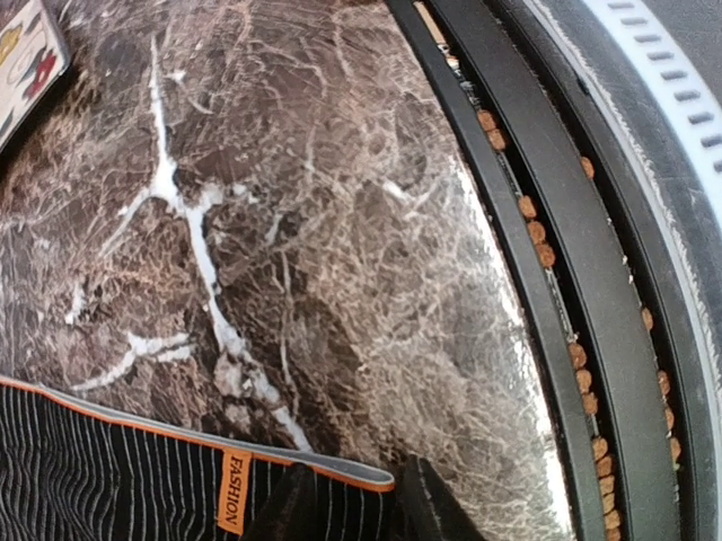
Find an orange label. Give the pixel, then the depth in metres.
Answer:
[234, 490], 0.106 metres

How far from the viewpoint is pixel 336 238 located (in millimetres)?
125

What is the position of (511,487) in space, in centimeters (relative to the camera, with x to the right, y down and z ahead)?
(4.9, 6.6, 10.0)

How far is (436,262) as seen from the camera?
11.8 centimetres

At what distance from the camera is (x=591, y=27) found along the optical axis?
0.120 metres

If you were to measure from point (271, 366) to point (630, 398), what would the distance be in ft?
0.387

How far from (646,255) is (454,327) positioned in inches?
2.87

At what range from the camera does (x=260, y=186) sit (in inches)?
5.28

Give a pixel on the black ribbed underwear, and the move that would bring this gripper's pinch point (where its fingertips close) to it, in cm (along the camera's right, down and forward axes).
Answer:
(113, 485), offset (-9.7, 3.0, 2.5)

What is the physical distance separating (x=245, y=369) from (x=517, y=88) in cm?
13.9

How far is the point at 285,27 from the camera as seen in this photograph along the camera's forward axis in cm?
14.9

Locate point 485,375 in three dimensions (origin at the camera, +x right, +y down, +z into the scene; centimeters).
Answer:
(4.0, 3.1, 10.8)

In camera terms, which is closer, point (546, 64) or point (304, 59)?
point (546, 64)

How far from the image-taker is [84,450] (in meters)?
0.123

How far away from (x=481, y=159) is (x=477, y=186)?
10 millimetres

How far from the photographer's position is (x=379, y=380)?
4.48 inches

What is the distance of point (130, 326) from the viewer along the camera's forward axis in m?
0.133

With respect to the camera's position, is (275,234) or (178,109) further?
(178,109)

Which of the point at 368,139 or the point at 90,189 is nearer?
the point at 368,139
